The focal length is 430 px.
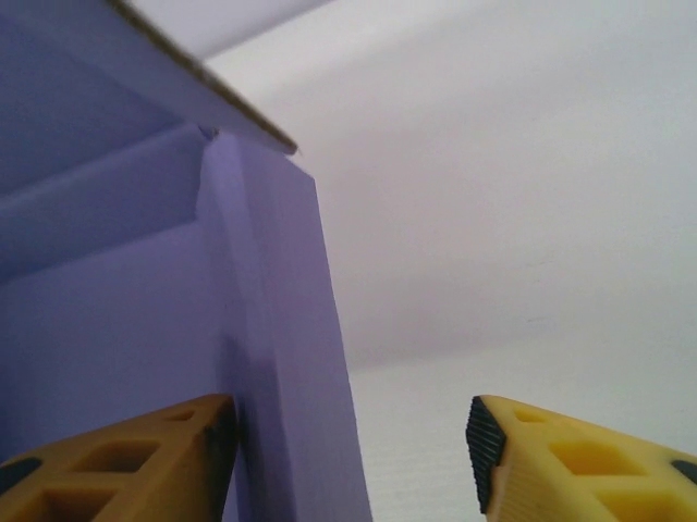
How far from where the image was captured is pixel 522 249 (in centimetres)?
25.0

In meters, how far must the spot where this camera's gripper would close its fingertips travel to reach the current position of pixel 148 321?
0.086

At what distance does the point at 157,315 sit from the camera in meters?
0.141

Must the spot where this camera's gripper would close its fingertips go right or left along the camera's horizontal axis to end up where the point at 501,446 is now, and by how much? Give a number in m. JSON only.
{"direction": "right", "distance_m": 0.026}

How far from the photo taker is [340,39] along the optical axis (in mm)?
409

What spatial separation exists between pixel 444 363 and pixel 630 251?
0.116 m

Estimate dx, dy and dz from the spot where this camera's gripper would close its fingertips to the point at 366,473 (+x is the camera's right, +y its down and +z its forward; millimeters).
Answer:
(7, 80, 134)

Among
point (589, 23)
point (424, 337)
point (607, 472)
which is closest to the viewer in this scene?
point (607, 472)

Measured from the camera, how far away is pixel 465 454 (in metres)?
0.214

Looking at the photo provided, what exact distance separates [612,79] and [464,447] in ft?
0.822

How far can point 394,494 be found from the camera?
0.218 metres

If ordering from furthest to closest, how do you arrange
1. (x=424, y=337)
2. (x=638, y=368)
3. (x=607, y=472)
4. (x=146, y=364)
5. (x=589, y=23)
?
(x=589, y=23) > (x=424, y=337) > (x=638, y=368) > (x=146, y=364) > (x=607, y=472)

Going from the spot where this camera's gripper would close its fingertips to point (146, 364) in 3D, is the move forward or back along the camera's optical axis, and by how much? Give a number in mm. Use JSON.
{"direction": "forward", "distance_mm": 50}

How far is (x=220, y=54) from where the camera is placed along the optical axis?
0.484 m

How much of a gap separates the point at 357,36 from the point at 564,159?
0.785 feet

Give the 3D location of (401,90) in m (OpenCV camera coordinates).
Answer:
(0.041, -0.139, 0.347)

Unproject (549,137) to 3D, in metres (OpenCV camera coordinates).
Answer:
(0.129, -0.080, 0.276)

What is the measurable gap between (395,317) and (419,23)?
0.273m

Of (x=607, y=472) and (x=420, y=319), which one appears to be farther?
(x=420, y=319)

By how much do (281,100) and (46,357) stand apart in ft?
1.009

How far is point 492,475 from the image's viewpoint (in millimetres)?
80

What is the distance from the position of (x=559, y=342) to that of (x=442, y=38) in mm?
269

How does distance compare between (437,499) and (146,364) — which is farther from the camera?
(437,499)

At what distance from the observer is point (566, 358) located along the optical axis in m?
0.216

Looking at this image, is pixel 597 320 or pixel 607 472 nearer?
pixel 607 472

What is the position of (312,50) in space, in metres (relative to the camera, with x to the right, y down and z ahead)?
(-0.039, -0.208, 0.419)

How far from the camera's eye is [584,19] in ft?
1.012
